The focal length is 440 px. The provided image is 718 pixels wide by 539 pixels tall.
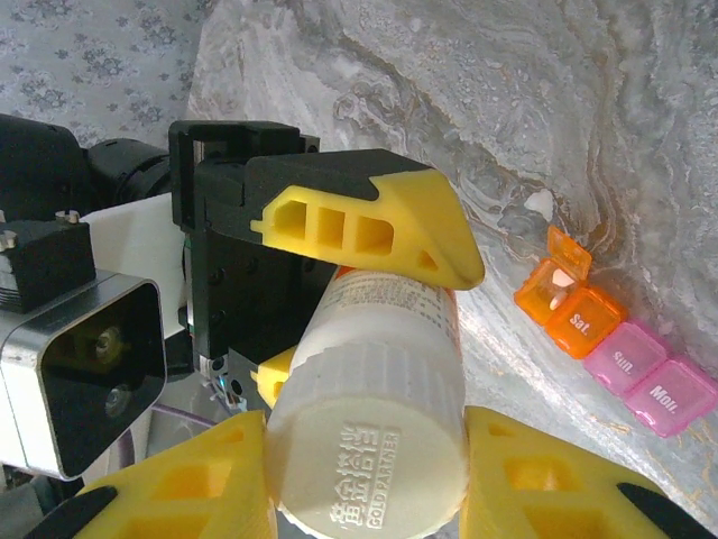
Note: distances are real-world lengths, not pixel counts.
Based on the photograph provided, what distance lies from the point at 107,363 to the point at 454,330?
0.296ft

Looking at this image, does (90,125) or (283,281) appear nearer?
(283,281)

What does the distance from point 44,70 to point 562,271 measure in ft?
2.145

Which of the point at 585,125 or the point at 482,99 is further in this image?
the point at 482,99

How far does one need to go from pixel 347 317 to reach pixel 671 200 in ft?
0.768

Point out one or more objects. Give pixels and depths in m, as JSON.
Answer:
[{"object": "bottle", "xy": [387, 337], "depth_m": 0.095}, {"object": "containers", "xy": [611, 348], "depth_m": 0.252}]

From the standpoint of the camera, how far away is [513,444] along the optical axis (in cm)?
7.5

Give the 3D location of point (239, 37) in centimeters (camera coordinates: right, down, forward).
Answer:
(-14.6, -28.0, 52.4)

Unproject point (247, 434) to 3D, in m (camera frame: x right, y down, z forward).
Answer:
(-0.021, 0.031, 0.081)

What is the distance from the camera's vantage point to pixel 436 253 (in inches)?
4.57

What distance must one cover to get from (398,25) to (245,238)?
0.308 meters

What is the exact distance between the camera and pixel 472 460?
2.83 inches

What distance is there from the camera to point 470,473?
0.072m

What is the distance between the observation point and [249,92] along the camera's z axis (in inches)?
20.45

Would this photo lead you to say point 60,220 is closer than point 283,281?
Yes

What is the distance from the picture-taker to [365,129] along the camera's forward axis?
0.399 metres

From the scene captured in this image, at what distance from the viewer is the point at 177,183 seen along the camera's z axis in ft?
0.472

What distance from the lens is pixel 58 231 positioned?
0.105m
